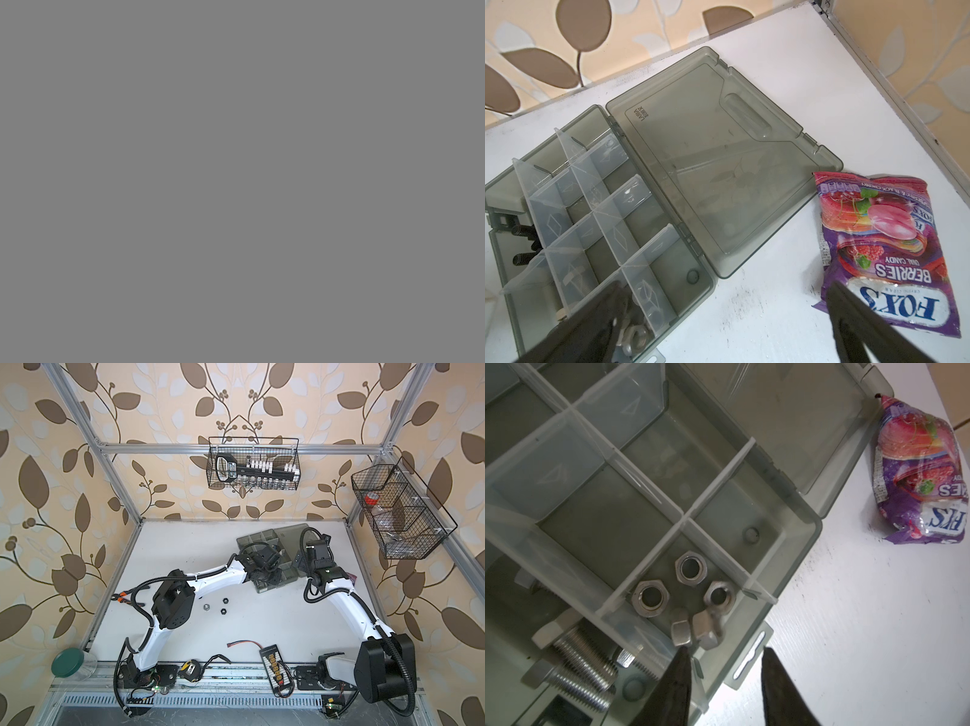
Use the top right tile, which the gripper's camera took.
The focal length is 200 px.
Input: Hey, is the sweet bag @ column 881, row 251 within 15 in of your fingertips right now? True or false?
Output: true
